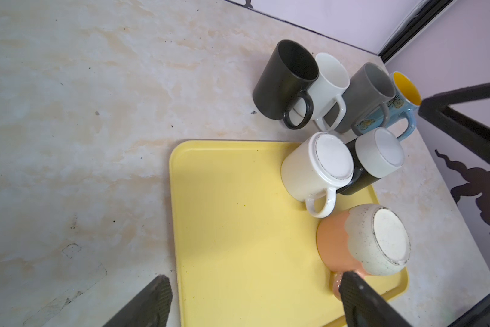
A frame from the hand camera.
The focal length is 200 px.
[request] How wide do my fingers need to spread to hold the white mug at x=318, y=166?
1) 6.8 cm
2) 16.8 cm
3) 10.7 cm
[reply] 3) 10.7 cm
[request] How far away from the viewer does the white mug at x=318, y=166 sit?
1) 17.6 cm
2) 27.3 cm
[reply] 2) 27.3 cm
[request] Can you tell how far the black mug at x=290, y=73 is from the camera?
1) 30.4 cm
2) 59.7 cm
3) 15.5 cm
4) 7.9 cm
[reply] 1) 30.4 cm
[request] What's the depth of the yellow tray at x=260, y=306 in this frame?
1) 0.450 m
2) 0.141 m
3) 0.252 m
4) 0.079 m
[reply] 3) 0.252 m
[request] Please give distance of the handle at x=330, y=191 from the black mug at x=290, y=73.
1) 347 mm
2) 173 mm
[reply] 2) 173 mm
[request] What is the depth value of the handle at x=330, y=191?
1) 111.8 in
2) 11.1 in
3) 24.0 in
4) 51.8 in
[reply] 2) 11.1 in
